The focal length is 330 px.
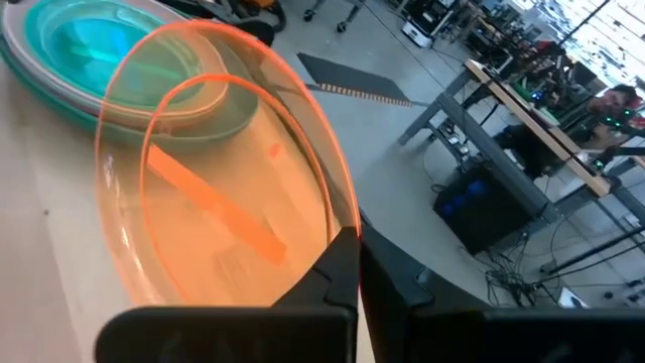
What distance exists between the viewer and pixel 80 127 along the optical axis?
0.31m

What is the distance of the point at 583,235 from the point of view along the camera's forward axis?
125.01 inches

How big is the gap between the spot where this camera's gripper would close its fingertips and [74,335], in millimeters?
224

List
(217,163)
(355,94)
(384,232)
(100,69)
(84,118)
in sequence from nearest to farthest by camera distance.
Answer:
(217,163) < (84,118) < (100,69) < (384,232) < (355,94)

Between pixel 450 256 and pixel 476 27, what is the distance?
180.12 inches

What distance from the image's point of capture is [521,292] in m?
2.22

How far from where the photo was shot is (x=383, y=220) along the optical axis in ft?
6.54

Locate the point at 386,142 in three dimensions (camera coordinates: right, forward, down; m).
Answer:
(0.516, 2.690, -0.341)

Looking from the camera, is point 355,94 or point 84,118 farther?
point 355,94

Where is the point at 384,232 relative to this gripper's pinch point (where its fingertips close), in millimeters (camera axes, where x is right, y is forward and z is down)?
(348, 1818, 267)

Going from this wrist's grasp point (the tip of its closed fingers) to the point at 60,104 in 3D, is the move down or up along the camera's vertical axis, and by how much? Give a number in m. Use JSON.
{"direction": "up", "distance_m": 0.086}

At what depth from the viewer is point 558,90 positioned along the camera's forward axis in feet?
8.10

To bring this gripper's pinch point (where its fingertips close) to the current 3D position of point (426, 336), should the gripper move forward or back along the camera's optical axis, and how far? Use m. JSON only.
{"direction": "back", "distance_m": 0.057}

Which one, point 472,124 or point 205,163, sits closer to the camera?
point 205,163

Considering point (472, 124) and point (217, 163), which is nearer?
point (217, 163)

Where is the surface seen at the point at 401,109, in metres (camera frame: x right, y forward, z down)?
(0.805, 3.372, -0.772)

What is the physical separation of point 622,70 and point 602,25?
534mm

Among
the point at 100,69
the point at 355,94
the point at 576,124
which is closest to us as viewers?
the point at 100,69

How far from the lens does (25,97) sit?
0.993ft

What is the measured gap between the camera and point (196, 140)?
134mm

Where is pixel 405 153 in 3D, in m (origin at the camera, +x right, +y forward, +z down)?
(0.694, 2.767, -0.257)

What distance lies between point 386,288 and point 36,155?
0.33 m

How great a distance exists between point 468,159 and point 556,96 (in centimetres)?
77.7

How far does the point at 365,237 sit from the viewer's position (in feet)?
0.31

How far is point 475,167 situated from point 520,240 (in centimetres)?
58.3

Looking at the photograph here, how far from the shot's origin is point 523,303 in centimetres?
216.5
